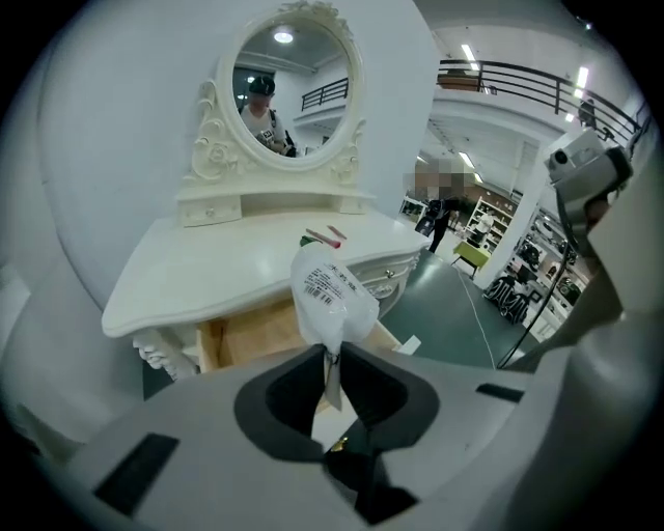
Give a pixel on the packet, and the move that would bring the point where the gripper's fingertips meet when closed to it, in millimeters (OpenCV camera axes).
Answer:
(330,297), offset (-7, -29, 15)

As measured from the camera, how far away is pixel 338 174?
2.079 feet

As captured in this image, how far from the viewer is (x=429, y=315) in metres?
1.306

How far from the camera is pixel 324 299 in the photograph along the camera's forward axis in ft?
0.408

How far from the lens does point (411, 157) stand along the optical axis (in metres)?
0.852

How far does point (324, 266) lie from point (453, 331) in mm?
1664

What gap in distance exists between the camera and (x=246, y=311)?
338 millimetres

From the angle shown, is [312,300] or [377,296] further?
[377,296]

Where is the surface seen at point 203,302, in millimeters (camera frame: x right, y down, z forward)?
(-185, 52, 191)

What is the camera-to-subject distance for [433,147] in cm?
343.4

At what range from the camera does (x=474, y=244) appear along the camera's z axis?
252.4 cm

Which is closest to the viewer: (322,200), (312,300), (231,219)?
(312,300)

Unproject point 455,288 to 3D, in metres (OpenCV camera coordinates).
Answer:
(1.694, 0.298, 1.761)

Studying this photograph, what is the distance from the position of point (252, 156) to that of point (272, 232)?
0.953ft

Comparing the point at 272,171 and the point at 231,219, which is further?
the point at 272,171

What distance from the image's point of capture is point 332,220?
0.548 meters

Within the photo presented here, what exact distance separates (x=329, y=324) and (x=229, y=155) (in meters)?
0.565

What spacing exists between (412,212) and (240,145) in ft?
19.871
